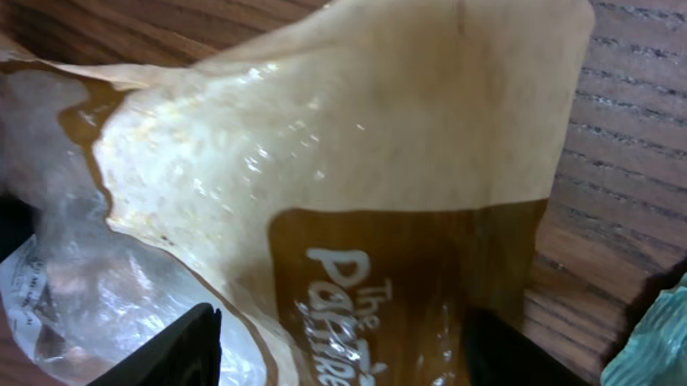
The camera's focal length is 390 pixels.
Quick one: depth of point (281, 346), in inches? About 4.8 inches.
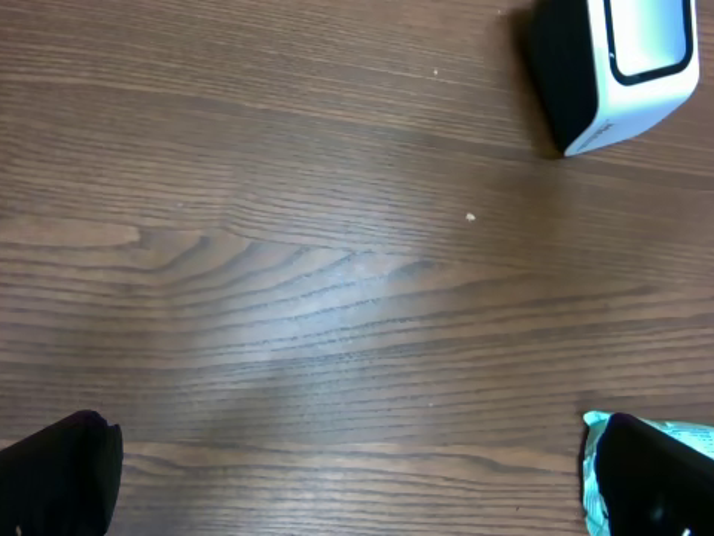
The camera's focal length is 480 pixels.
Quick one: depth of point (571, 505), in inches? About 12.8 inches.
